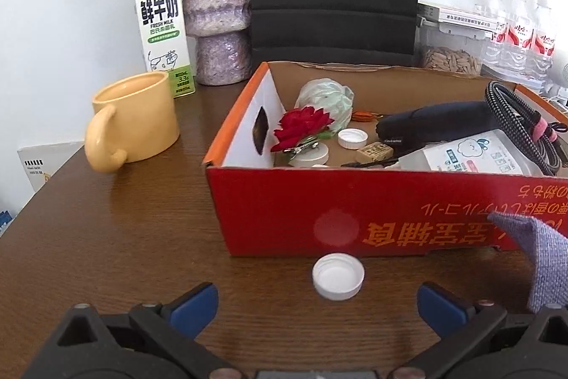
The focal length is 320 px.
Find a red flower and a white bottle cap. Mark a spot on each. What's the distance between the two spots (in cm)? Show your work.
Red flower: at (303, 126), depth ~ 25.5 cm
White bottle cap: at (338, 276), depth ~ 17.8 cm
Gap across the image ~ 10.9 cm
Depth gap = 25.5 - 17.8 = 7.7 cm
Total distance = sqrt(gap across the image**2 + depth gap**2) = sqrt(10.9**2 + 7.7**2) = 13.3 cm
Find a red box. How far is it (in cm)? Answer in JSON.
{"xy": [362, 217], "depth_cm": 17.4}
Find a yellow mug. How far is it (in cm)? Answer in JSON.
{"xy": [131, 120], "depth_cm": 27.0}
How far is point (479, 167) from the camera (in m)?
0.179
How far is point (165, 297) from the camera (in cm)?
17.3
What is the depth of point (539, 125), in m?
0.216
